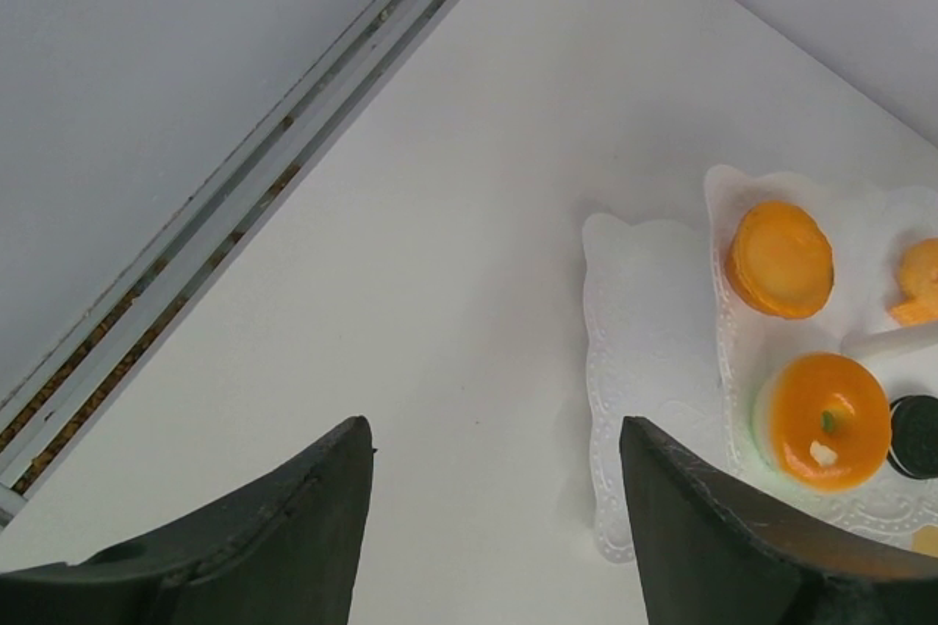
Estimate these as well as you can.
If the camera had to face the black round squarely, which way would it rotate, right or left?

Right

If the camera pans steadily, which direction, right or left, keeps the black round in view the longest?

Right

